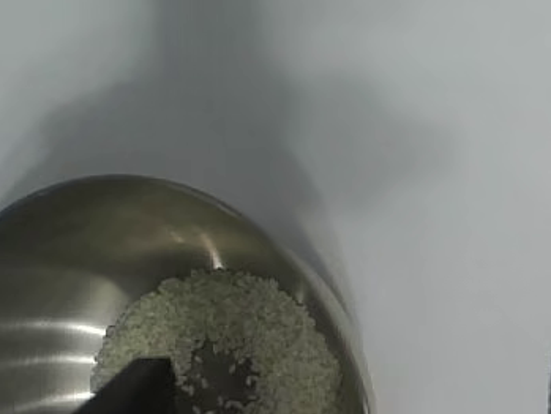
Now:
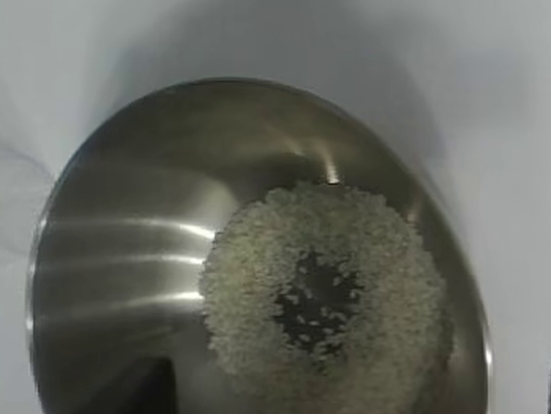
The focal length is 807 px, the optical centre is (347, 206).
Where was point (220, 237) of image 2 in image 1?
[112, 331]
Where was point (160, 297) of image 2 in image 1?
[49, 400]
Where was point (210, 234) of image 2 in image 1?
[100, 331]
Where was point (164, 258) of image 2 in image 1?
[52, 359]
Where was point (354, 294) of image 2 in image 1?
[250, 381]
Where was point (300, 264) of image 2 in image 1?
[195, 354]
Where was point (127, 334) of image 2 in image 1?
out of view
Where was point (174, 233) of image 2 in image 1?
[61, 333]
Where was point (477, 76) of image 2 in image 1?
[355, 163]
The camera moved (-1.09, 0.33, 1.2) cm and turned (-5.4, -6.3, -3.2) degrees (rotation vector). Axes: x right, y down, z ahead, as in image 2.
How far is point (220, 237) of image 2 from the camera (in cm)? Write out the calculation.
Same point in image 1: (112, 331)
Lens distortion: small
Corrected for the turn = (112, 331) rotated by (5.4, 6.3, 3.2) degrees = (203, 241)
Disparity in x = 203 − 220 = -17 px
Pixels from centre = 203 − 347 = -144 px
Depth = (focal length × move right − pixels from centre × move ahead) / disparity = (807 × (-1.09) − (-144) × 1.2) / (-17) = (-879.63 − (-172.8)) / (-17) = -706.83 / (-17) = 41.6 cm
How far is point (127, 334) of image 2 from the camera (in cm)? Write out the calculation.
Same point in image 1: out of view, so can't triangulate
Estimated depth ≈ 39.7 cm
